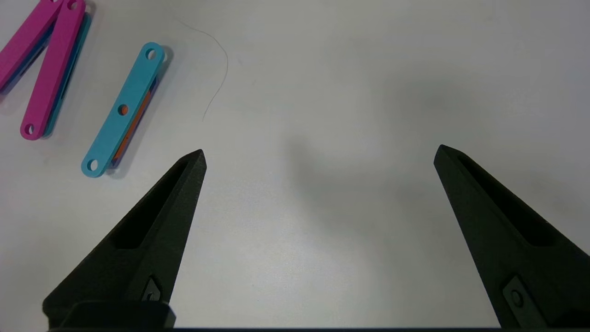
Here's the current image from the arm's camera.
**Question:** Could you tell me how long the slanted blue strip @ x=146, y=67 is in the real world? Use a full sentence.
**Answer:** In the real world, the longest dimension of the slanted blue strip @ x=146, y=67 is about 0.118 m.

